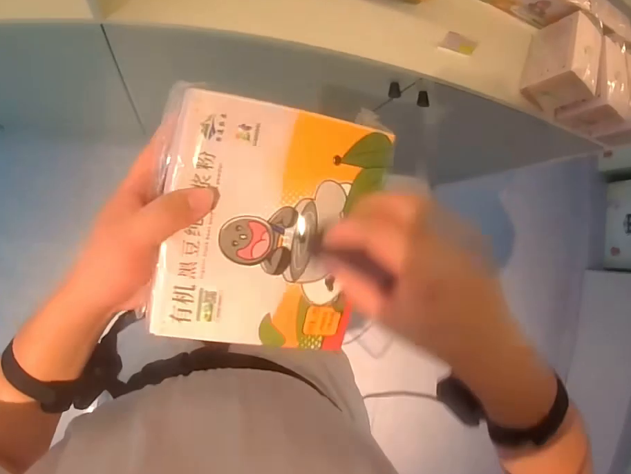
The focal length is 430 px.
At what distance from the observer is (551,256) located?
5.757ft

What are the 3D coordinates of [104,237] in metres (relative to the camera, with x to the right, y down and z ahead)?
(-0.139, 0.000, 0.257)

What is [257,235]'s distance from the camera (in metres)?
0.29

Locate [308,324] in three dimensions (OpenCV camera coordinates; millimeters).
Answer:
(-5, 66, 314)

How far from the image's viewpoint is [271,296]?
30.0 centimetres

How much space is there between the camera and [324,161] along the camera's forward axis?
0.938 feet

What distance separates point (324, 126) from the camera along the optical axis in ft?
0.92

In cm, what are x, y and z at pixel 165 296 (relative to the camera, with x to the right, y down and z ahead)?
(-10.2, 4.0, 27.5)

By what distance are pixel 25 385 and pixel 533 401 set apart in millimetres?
400

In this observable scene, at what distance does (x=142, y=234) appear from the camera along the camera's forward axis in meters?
0.25

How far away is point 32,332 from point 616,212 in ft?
7.33

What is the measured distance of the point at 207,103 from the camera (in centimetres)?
25.2

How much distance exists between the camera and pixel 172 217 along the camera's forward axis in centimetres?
25.5

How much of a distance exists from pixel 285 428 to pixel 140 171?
228mm

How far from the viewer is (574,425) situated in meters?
0.28
